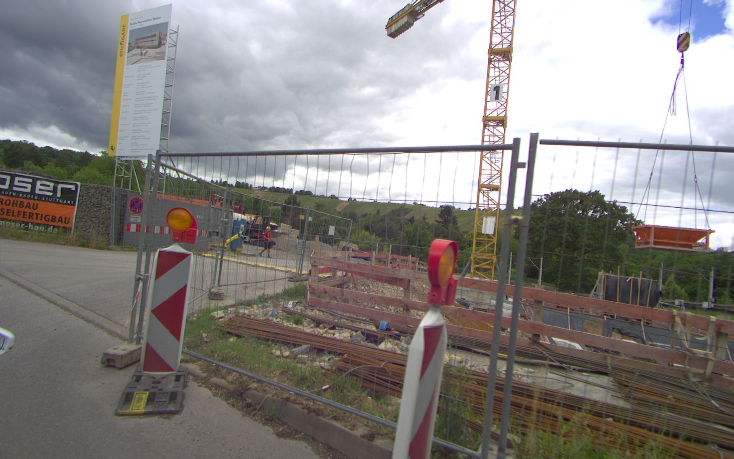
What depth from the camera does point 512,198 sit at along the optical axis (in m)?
2.14

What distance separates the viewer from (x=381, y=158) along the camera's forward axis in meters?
2.53

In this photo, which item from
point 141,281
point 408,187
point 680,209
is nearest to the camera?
point 680,209

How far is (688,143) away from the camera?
176cm

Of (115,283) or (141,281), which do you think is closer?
(115,283)

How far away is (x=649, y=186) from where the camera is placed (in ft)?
63.4

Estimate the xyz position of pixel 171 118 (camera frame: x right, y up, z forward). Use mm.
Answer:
(-7662, 4521, 14645)

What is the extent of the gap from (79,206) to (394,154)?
44.8 ft

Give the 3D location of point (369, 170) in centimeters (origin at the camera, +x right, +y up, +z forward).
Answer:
(1, 44, 251)

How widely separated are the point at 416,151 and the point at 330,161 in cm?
66

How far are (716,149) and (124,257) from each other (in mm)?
12445

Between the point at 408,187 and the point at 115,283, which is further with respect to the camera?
the point at 115,283

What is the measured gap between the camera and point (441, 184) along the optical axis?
2.38 metres

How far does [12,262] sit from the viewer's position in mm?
7717

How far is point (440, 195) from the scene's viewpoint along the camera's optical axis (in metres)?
2.38

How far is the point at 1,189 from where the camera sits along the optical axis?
11.8 metres

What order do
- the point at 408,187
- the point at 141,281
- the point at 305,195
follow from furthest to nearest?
the point at 141,281, the point at 305,195, the point at 408,187

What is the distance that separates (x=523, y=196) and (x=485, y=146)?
0.36 metres

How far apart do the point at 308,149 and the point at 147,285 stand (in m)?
5.96

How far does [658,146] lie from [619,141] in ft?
0.55

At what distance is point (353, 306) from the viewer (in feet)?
37.1

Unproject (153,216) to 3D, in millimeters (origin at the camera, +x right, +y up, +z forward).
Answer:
(-2041, 211, 3584)

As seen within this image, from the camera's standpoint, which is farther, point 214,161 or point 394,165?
point 214,161
